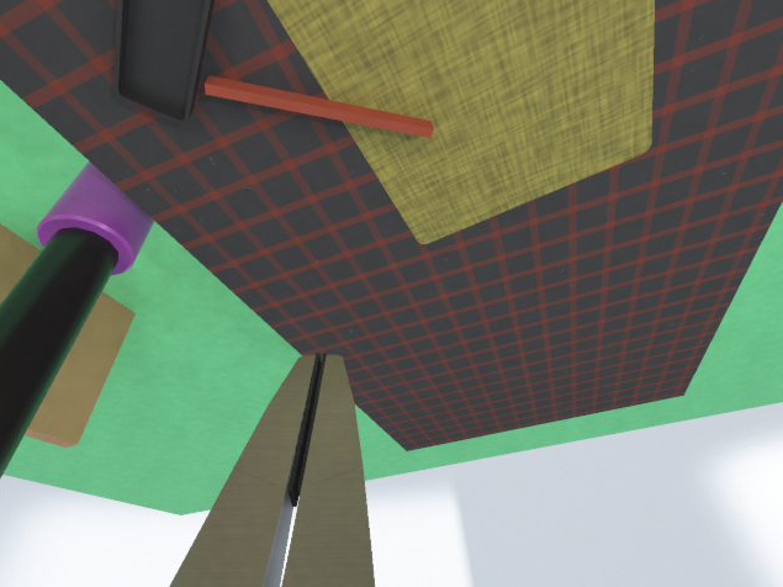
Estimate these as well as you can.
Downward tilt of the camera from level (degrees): 40
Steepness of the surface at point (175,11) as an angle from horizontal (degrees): 0
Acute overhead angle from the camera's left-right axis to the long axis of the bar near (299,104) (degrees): 14
